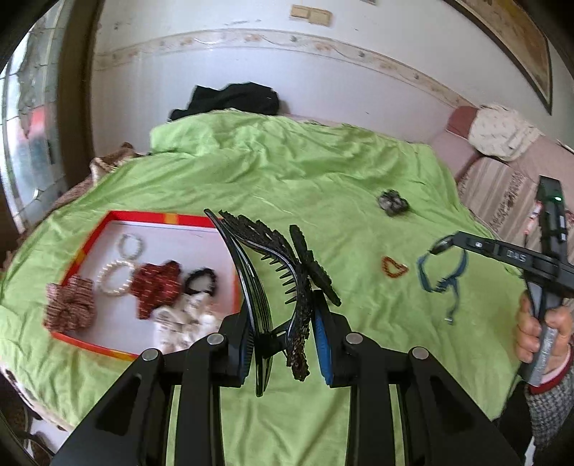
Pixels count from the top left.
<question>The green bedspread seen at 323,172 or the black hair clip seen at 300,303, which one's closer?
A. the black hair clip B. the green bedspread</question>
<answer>A</answer>
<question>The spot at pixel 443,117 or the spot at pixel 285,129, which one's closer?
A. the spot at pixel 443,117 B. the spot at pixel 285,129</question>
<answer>B</answer>
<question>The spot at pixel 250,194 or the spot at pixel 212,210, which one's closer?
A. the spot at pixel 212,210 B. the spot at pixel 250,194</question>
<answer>A</answer>
